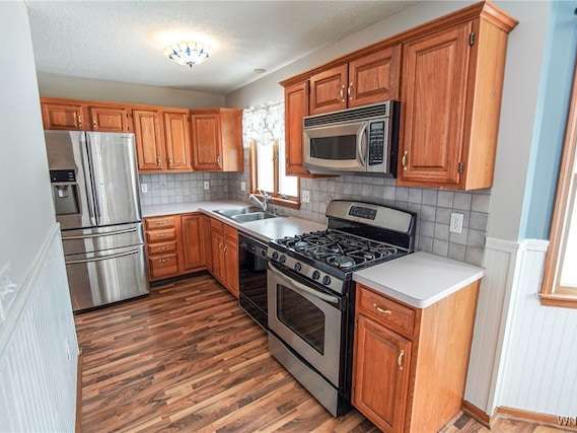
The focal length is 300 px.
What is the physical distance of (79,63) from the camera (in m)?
2.95

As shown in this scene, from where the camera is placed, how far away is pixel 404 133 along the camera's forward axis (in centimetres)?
170

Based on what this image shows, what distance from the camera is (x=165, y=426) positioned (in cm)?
176

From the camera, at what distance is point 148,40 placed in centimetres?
239

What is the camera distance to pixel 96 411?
1.88 metres

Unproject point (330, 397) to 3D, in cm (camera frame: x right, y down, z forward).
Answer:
(26, 110, 180)

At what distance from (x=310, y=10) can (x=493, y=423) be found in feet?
9.23

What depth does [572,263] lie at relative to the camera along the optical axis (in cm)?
160

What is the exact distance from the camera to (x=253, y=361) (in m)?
2.31

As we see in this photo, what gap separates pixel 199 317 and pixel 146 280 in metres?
0.90

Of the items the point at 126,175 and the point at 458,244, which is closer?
the point at 458,244

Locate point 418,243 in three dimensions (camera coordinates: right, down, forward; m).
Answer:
(0.88, 0.18, 1.99)

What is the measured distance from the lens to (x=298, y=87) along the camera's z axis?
2407 mm

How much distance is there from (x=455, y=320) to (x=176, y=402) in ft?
5.85

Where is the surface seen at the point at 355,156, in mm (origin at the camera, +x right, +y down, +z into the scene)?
(430, -383, 1890)

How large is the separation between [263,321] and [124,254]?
174cm

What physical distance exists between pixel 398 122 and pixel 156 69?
8.94 feet

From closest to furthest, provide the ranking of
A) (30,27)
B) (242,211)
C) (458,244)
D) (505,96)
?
(505,96) < (458,244) < (30,27) < (242,211)

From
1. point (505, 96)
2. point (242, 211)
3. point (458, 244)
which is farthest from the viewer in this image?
point (242, 211)

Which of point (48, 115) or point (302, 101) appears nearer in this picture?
point (302, 101)

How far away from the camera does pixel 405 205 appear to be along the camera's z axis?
206 cm

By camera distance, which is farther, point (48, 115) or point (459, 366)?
point (48, 115)

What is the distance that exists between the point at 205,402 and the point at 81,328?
166 centimetres
